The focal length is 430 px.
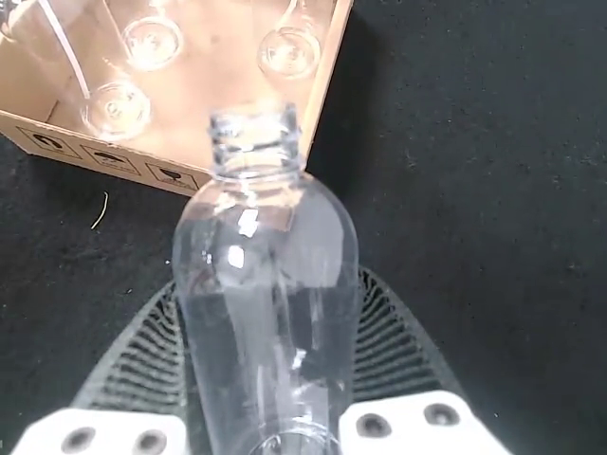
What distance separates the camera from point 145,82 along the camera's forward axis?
0.827 ft

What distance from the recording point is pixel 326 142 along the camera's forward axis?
0.248 meters

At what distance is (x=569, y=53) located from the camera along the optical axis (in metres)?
0.273

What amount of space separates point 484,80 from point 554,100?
0.044m

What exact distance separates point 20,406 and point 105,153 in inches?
4.94

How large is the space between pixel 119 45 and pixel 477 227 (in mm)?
231

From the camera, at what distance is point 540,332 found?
0.220 meters

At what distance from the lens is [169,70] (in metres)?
0.255

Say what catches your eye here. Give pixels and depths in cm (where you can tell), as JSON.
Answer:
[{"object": "box", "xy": [323, 84], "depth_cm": 20.0}, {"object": "clear bottle", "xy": [261, 275]}]

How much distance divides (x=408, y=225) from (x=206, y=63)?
152 mm

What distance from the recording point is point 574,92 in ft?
0.867

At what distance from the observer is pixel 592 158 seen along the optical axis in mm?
251

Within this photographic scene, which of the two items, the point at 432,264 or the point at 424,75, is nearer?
the point at 432,264

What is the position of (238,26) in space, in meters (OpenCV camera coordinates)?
(-0.037, -0.121, 0.266)

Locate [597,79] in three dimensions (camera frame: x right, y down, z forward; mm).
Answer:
(186, -89, 268)

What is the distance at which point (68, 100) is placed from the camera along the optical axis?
0.796ft
